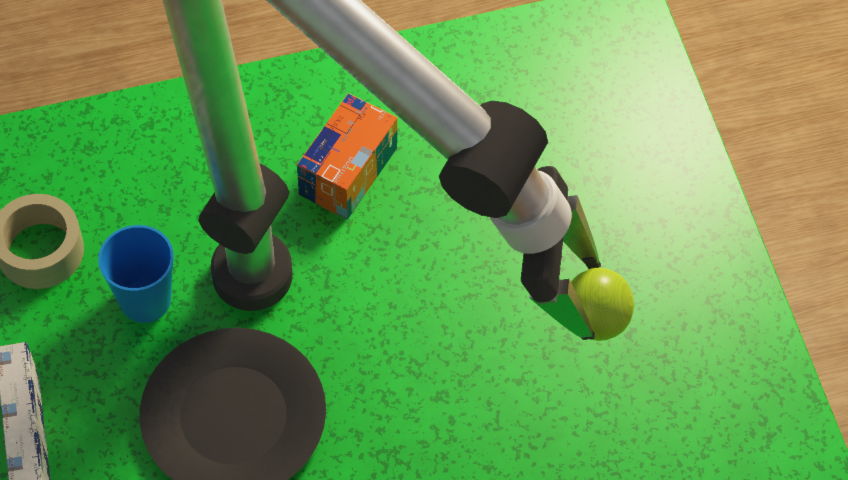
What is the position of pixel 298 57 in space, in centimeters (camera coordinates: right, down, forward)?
(-16.1, -23.4, 253.0)

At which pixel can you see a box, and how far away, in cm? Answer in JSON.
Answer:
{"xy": [347, 156], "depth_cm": 237.3}

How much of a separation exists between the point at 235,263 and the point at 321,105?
29.6 centimetres

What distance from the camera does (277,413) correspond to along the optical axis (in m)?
2.280

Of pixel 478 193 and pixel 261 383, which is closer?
pixel 478 193

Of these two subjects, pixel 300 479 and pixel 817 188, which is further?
pixel 817 188

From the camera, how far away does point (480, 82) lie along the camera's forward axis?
2516 millimetres

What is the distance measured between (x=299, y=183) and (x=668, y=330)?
0.480 m

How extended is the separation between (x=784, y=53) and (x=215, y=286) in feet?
4.639

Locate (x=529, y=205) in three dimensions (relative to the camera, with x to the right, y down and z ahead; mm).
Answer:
(98, -32, 1833)

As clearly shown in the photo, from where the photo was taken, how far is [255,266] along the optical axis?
2.294m

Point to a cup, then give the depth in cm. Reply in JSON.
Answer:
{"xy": [138, 269], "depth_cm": 234.7}

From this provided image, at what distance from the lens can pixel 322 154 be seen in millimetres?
2374

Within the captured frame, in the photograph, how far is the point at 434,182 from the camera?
2442mm

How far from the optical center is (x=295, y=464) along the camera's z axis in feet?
7.344

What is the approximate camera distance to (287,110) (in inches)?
98.04

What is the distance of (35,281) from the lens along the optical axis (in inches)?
92.26

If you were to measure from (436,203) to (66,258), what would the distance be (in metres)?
0.453
